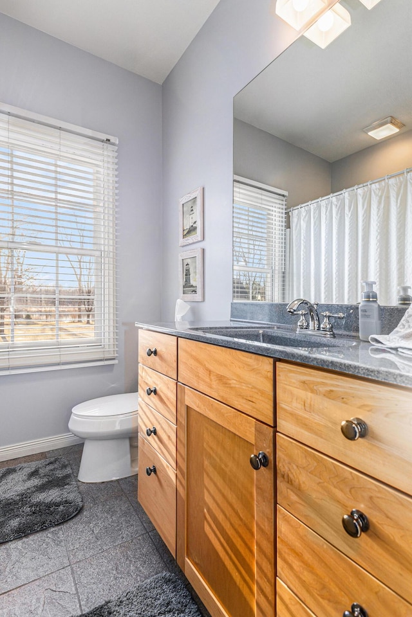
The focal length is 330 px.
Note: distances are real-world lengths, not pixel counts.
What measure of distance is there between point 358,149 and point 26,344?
2214 mm

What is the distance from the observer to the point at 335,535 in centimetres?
61

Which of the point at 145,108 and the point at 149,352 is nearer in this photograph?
the point at 149,352

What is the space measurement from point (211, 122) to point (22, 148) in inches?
50.6

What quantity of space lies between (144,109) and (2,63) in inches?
39.2

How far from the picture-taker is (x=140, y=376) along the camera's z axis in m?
1.56

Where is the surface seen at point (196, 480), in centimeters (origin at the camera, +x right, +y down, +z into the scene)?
(-3, 57, 107)

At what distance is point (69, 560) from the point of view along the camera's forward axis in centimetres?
134

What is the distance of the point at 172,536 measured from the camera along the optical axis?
1.21 meters

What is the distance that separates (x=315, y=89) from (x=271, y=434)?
55.5 inches

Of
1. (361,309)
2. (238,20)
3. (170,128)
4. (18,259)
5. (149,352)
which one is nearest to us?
(361,309)

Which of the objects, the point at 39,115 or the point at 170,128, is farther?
the point at 170,128

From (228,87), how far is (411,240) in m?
1.50

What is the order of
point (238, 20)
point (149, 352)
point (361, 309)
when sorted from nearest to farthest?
point (361, 309) < point (149, 352) < point (238, 20)

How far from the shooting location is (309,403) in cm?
66

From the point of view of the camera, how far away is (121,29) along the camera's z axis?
2.23 m

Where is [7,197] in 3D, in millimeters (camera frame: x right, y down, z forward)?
(-1310, -732, 2156)

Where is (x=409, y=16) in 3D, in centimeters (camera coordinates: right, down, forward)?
(64, -92, 103)

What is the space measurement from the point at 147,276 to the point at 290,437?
7.18 feet

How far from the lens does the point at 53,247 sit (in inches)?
91.0

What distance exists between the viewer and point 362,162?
1.22m

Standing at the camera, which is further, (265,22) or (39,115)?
(39,115)

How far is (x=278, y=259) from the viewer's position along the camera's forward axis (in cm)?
161
